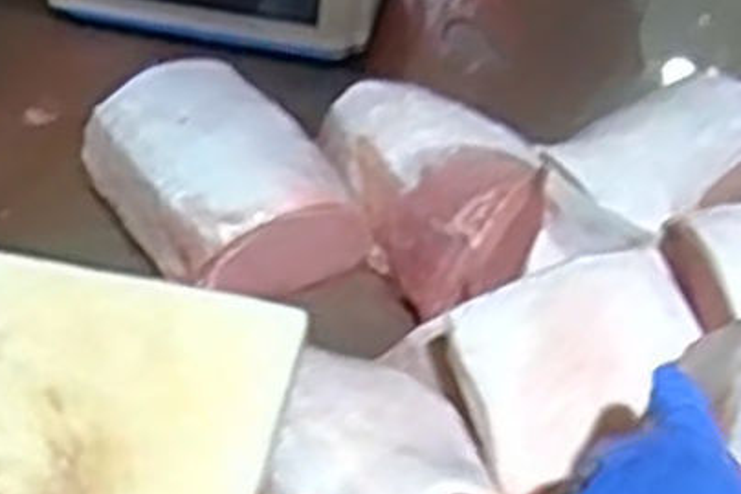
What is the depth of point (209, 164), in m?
0.833
